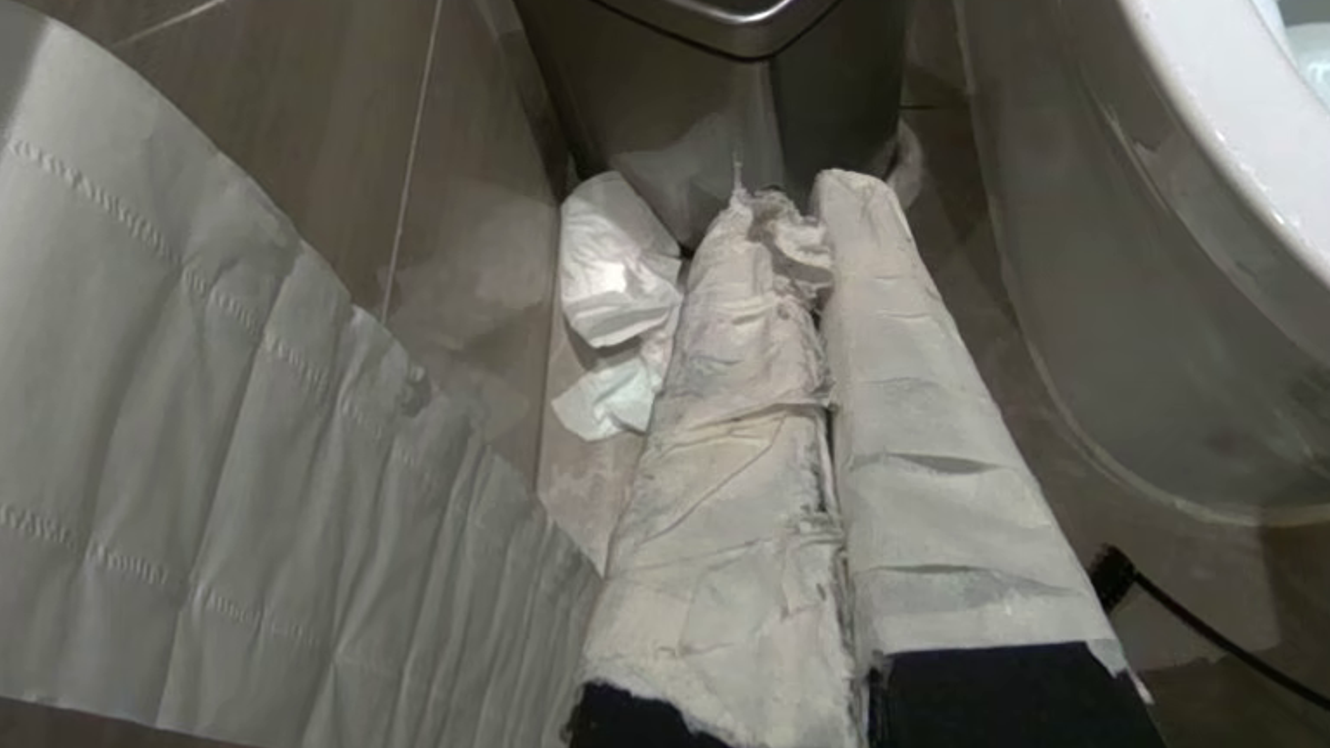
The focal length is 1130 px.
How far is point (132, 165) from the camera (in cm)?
19.5
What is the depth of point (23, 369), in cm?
17.1
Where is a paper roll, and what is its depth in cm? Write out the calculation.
Location: (23, 449)
Endpoints: (51, 703), (151, 88)
Size in pixels = √((151 − 51)² + (703 − 88)²) = 623 px
True size ≈ 10.3 cm
Depth = focal length × true size / size in pixels = 1130 × 10.3 / 623 = 18.7 cm
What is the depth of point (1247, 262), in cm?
37.9
